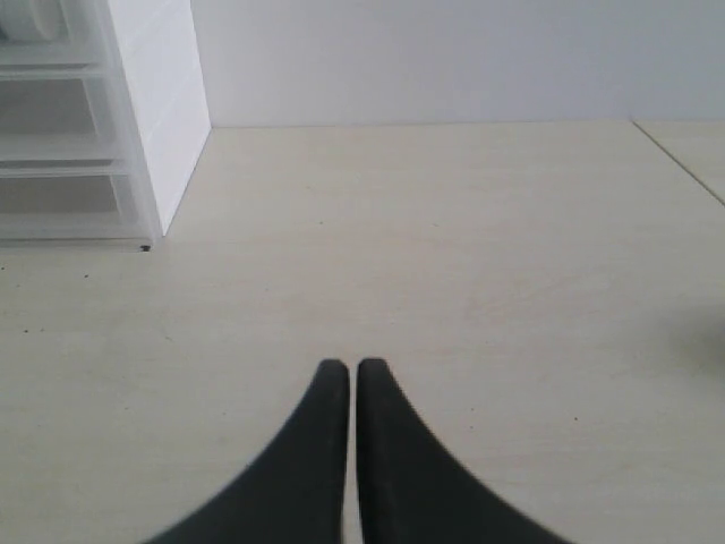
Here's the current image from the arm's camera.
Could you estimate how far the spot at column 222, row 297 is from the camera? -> 41.5 centimetres
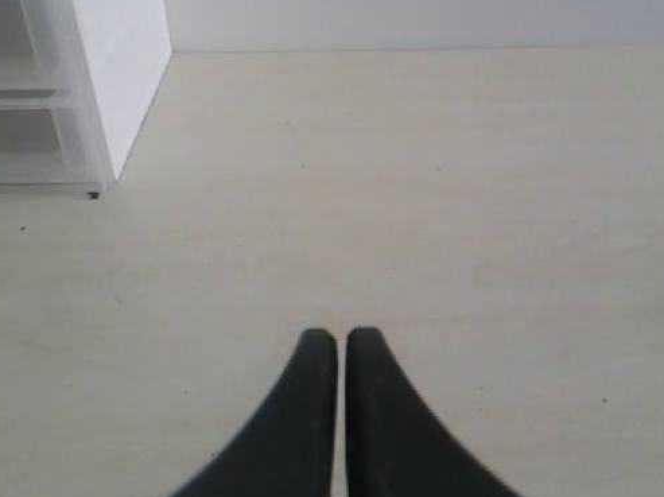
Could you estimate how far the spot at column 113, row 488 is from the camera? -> 29.9 centimetres
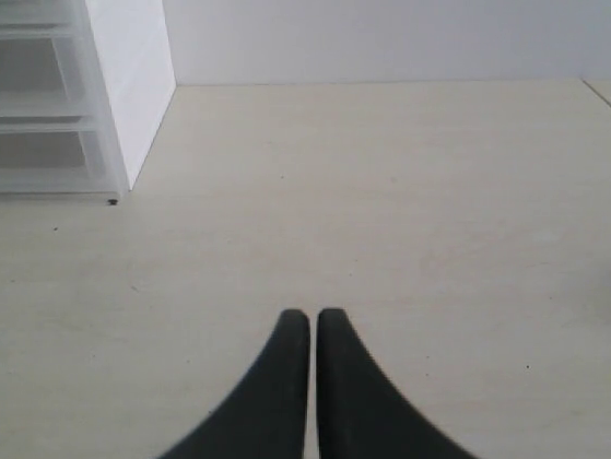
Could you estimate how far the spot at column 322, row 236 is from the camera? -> 42.9 centimetres
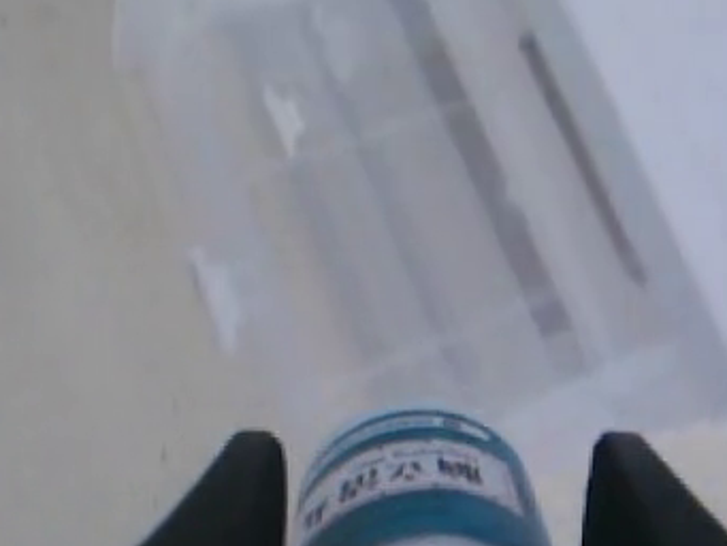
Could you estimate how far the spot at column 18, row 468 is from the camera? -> 43.2 centimetres
